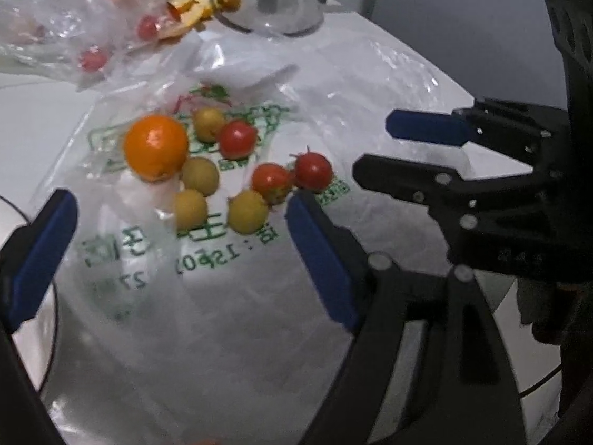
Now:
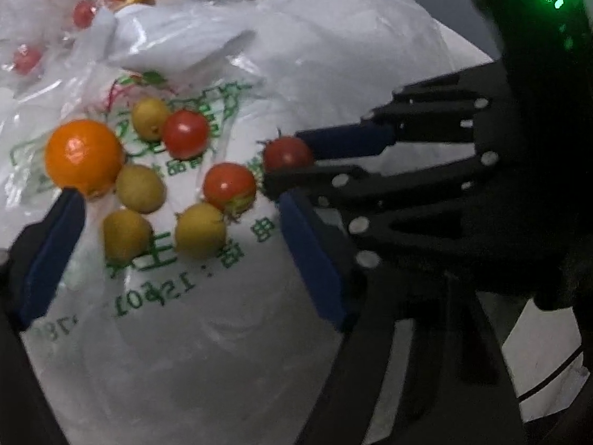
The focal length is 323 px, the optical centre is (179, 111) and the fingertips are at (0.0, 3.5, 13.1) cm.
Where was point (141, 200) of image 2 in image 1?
[204, 184]
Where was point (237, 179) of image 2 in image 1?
[278, 176]
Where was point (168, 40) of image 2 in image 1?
[235, 63]
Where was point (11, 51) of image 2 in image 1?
[78, 49]
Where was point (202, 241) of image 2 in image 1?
[247, 221]
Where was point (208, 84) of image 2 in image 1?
[255, 103]
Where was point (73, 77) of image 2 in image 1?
[158, 80]
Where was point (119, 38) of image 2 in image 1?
[199, 55]
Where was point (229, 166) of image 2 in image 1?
[273, 166]
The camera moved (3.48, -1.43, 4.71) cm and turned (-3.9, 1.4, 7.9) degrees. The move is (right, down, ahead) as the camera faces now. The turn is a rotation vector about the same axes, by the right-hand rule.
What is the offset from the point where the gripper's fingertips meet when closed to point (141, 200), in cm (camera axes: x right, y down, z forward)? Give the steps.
In image 1: (204, 184)
Lens distortion: small
Without the rotation = (204, 184) rotated by (3.9, -1.4, -7.9) degrees = (204, 158)
Disparity in x = 204 - 141 = 63 px
Pixels from centre = 204 - 179 = 25 px
Depth = (focal length * move right - pixels from centre * move ahead) / disparity = (323 * 3.48 - 25 * 4.71) / 63 = (1124.04 - 117.75) / 63 = 1006.29 / 63 = 16.0 cm
Right of the camera ≈ -1.9 cm
Down from the camera ≈ 4.6 cm
Offset = (right, down, depth) - fingertips = (-1.9, 4.6, 16.0) - (0.0, 3.5, 13.1) = (-1.9, 1.1, 2.9) cm
If I closed now, would that point be between the fingertips? no
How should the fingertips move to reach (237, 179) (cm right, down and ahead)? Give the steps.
In image 1: (278, 176)
Lens distortion: small
Without the rotation = (278, 176) rotated by (3.9, -1.4, -7.9) degrees = (275, 140)
Disparity in y = 140 - 179 = -39 px
Pixels from centre = 140 - 111 = 29 px
Depth = (focal length * move down - pixels from centre * move ahead) / disparity = (323 * (-1.43) - 29 * 4.71) / (-39) = (-461.89 - 136.59) / (-39) = -598.48 / (-39) = 15.3 cm
Right of the camera ≈ 2.8 cm
Down from the camera ≈ 3.4 cm
Offset = (right, down, depth) - fingertips = (2.8, 3.4, 15.3) - (0.0, 3.5, 13.1) = (2.8, -0.1, 2.2) cm
If I closed now, would that point be between the fingertips? no
